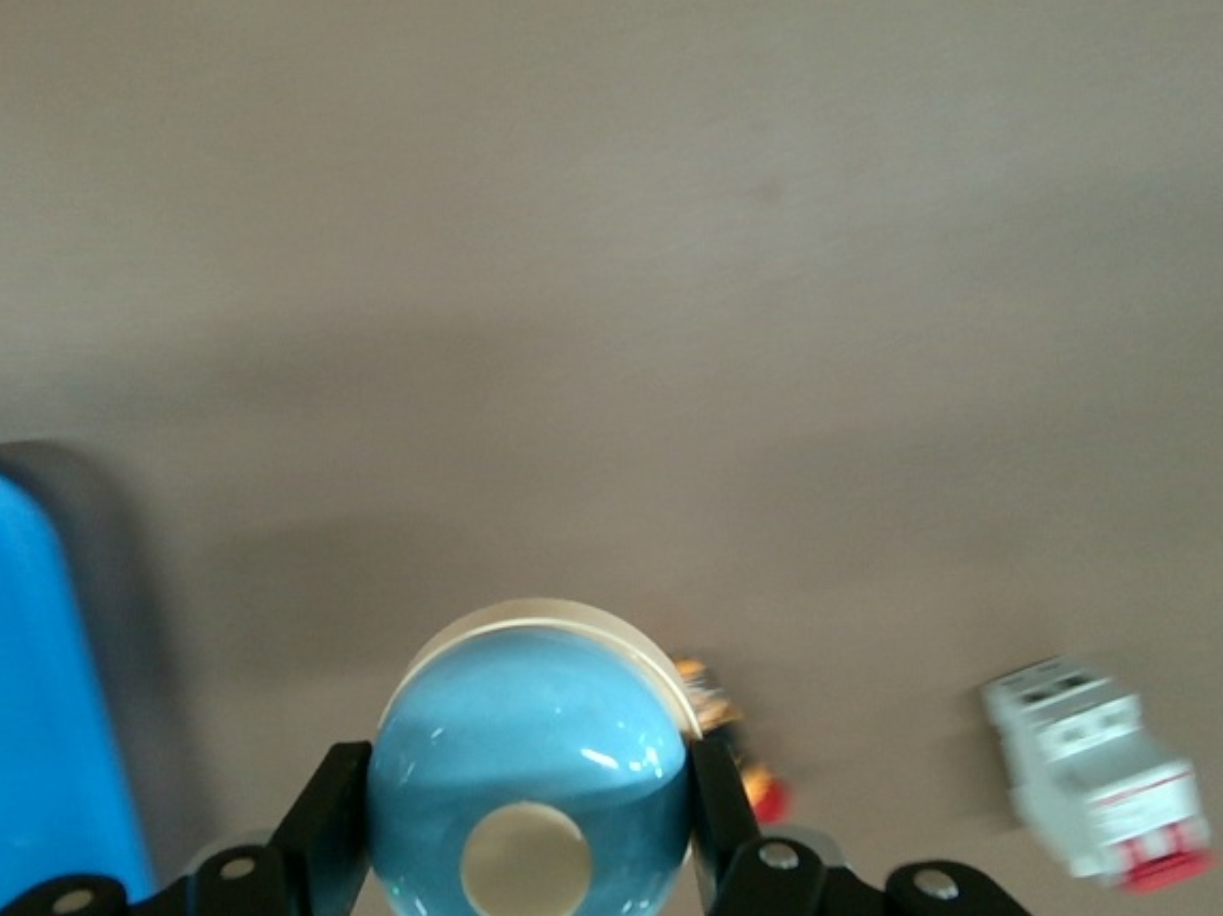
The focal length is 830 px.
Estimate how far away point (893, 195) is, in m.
0.31
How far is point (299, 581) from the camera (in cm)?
32.9
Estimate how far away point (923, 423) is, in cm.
33.5
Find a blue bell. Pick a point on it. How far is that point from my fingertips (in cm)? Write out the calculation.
Where the fingertips would meet: at (529, 776), depth ≈ 16.4 cm
Blue bell: at (526, 825), depth ≈ 12.3 cm
Ahead = object depth - fingertip depth = 12.3 - 16.4 = -4.1 cm
Right of the fingertips ≈ 0.2 cm
Down from the fingertips ≈ -0.7 cm
Distance = √(ahead² + right² + down²) = √((-4.1)² + 0.2² + (-0.7)²) = 4.2 cm
